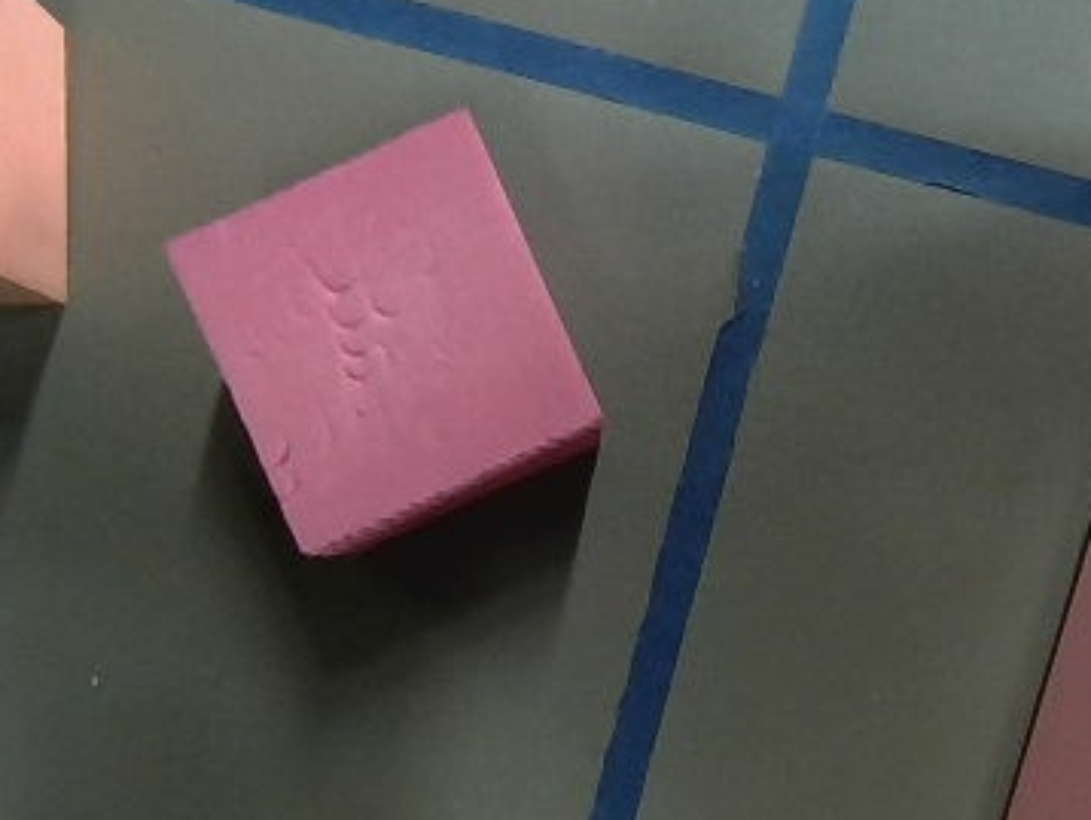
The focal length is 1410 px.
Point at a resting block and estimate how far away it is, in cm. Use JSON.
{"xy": [373, 306], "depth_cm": 24.1}
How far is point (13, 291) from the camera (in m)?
0.278
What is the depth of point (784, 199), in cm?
29.4
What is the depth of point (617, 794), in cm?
30.1
